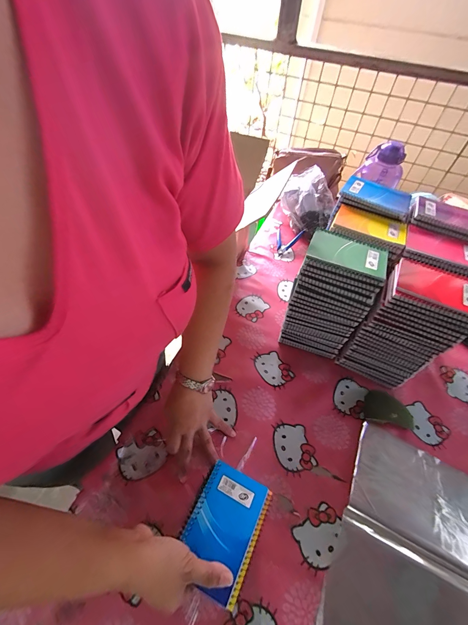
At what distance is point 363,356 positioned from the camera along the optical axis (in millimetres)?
565

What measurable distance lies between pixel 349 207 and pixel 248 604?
2.230ft

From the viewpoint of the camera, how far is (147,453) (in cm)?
48.2

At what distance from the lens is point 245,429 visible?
51.9 centimetres

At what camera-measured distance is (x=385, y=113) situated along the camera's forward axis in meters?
0.855

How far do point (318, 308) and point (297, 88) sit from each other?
0.831 m

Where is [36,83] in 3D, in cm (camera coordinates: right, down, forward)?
(-9.7, -11.2, 13.4)

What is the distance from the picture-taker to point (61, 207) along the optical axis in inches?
6.34

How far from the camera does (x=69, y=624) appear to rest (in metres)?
0.355

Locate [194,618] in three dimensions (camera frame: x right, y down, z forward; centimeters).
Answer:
(-5.3, 40.9, 36.5)

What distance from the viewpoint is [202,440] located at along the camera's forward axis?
47.9cm

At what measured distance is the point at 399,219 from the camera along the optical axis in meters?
0.535

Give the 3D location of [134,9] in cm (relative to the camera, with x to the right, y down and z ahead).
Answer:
(-5.5, -16.7, 15.0)

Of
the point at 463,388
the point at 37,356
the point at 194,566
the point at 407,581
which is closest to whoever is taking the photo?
the point at 37,356

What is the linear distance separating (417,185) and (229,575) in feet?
3.872

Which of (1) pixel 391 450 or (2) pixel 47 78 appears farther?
(1) pixel 391 450

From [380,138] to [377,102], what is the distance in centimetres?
10.2

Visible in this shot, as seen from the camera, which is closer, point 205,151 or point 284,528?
point 205,151

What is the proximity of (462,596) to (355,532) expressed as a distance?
0.155m

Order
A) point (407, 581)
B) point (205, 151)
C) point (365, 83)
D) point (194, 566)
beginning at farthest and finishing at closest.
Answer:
point (365, 83) → point (407, 581) → point (194, 566) → point (205, 151)

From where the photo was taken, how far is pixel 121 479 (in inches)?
18.00

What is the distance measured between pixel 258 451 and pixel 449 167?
1.064m

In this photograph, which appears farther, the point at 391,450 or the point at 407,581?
the point at 391,450
